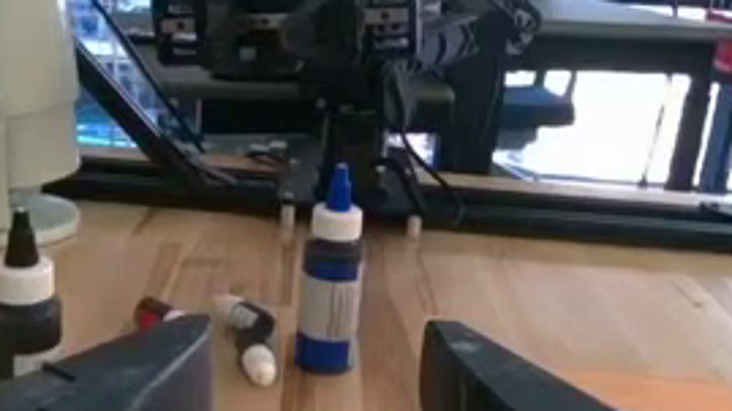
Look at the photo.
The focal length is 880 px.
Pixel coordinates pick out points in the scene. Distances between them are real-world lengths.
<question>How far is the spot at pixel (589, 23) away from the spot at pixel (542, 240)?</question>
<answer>It's about 44.8 centimetres.</answer>
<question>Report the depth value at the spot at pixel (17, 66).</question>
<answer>It's about 59.4 centimetres away.</answer>
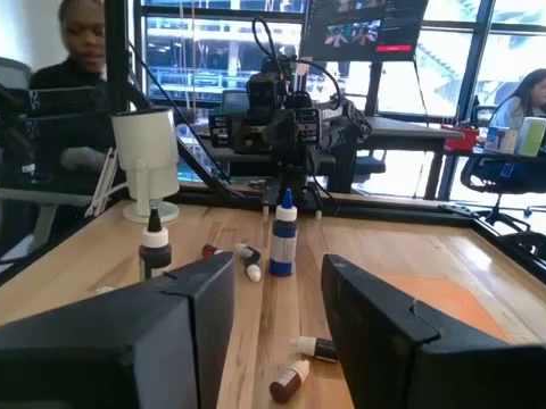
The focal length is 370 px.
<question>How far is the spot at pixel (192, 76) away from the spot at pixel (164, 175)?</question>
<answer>It's about 294.2 centimetres.</answer>
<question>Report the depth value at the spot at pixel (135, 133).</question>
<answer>It's about 59.5 centimetres away.</answer>
